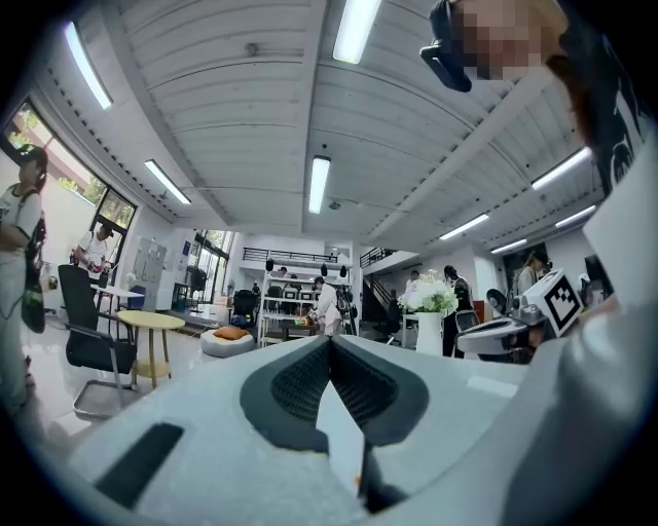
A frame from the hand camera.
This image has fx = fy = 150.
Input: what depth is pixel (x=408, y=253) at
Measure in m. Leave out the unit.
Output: 4.98
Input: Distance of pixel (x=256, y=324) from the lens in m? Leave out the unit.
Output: 3.15
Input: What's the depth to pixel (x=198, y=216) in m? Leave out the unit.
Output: 3.35
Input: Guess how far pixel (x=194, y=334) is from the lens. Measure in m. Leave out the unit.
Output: 2.55
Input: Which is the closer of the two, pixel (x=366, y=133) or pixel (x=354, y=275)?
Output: pixel (x=366, y=133)
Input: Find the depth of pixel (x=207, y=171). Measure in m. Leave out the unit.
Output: 2.01
